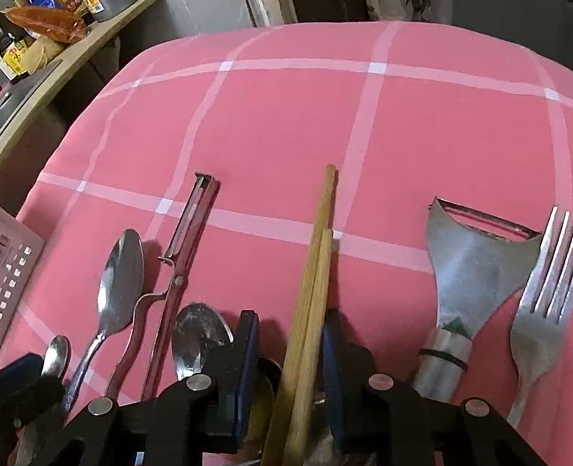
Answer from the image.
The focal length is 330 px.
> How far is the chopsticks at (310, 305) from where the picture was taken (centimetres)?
I'd estimate 11.4 cm.
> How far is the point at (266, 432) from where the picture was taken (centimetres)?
I'd estimate 10.1 cm.
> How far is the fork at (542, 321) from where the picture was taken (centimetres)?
I'd estimate 8.9 cm.
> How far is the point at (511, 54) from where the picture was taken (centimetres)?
I'd estimate 14.6 cm.
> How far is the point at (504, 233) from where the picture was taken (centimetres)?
I'd estimate 10.9 cm.
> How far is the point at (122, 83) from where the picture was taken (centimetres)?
I'd estimate 26.8 cm.
